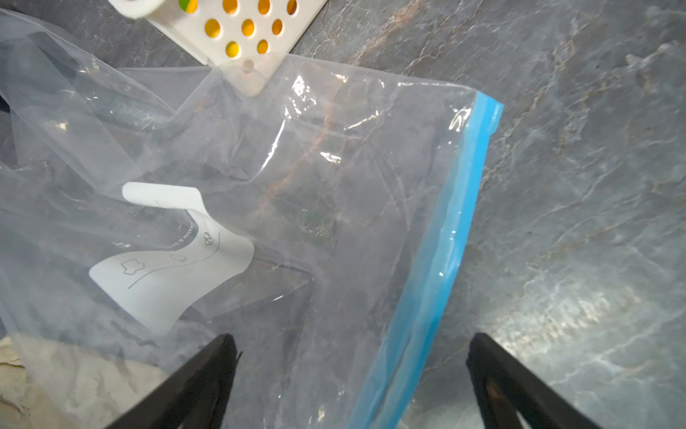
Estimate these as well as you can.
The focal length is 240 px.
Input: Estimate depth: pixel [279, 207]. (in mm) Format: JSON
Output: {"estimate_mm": 164}
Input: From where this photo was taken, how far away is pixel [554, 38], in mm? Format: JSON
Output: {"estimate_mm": 131}
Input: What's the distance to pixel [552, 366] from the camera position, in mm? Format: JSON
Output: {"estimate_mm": 116}
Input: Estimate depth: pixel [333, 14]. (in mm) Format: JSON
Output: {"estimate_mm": 169}
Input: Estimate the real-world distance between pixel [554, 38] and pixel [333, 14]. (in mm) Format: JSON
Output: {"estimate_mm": 135}
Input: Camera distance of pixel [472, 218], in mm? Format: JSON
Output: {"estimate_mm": 132}
